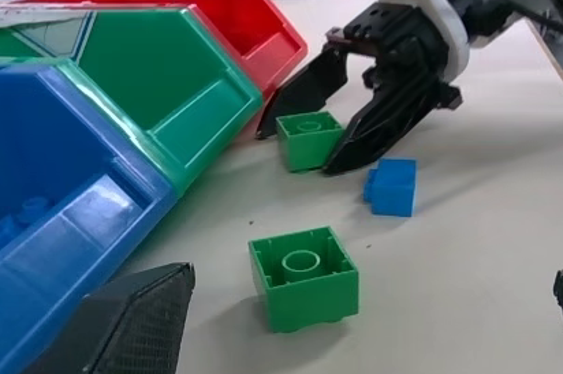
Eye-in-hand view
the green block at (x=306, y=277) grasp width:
3.4 centimeters
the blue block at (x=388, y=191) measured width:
2.4 centimeters
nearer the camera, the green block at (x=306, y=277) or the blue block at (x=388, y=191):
the green block
